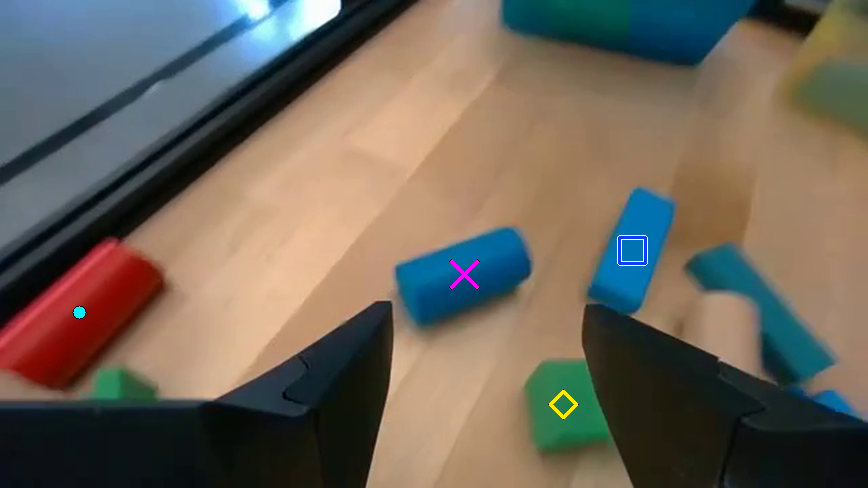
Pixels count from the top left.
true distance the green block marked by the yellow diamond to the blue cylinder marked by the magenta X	0.067 metres
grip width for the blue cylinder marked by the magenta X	0.031 metres
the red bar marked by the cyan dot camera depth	0.176 metres
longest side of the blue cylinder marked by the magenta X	0.063 metres
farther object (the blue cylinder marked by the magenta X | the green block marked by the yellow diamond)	The blue cylinder
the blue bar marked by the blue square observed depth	0.225 metres
